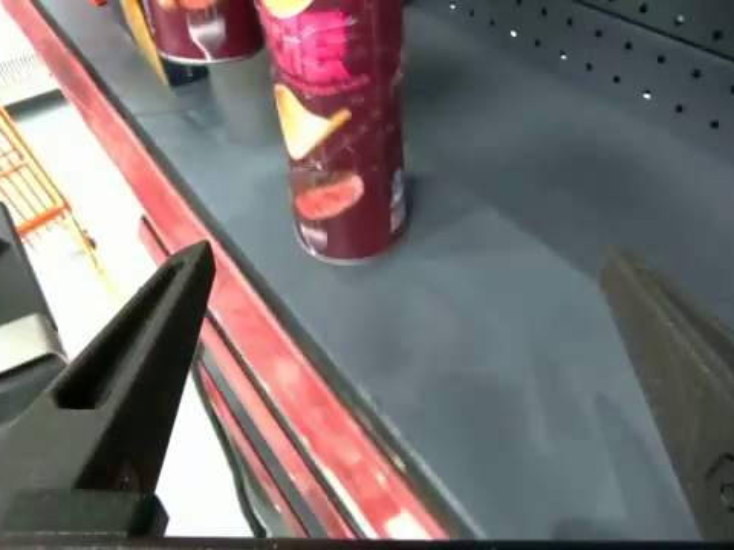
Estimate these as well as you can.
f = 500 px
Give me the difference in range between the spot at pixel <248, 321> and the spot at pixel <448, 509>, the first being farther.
Around 0.082 meters deeper.
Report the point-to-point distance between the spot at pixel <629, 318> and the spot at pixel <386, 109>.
It comes to 0.150 meters.
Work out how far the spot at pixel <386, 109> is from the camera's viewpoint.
0.222 meters from the camera.
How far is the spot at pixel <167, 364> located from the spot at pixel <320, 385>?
They're about 0.155 meters apart.
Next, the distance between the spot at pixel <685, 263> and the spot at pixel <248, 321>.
0.252 meters
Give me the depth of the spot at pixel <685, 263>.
It's roughly 0.281 meters from the lens.
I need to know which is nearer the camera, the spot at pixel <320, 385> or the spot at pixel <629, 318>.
The spot at pixel <629, 318>, by the look of it.
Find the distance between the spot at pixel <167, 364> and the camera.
Around 0.094 meters.
